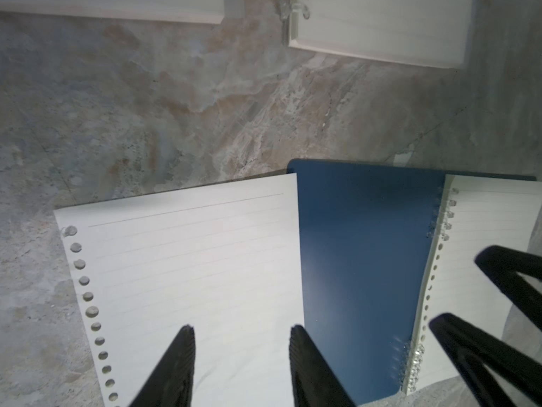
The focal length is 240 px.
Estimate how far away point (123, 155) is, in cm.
13.5
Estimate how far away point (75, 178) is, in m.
0.131
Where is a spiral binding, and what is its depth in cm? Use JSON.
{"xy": [441, 225], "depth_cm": 21.9}
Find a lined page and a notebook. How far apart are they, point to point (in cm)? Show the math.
Lined page: at (190, 256), depth ≈ 15.7 cm
Notebook: at (390, 22), depth ≈ 16.1 cm
Difference in the image plane ≈ 20.0 cm
Depth difference = 16.1 - 15.7 = 0.4 cm
Total distance = √(difference in the image plane² + depth difference²) = √(20.0² + 0.4²) = 20.0 cm
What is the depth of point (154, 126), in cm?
13.6
